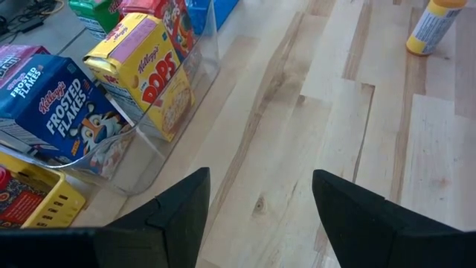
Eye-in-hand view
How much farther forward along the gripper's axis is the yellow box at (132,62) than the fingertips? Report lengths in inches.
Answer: 4.8in
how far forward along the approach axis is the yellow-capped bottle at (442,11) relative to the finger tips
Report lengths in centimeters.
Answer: 21.8cm
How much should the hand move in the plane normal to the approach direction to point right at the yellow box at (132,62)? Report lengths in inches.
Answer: Left: 4.1in, up: 1.7in
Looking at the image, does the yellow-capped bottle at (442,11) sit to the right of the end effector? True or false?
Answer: True
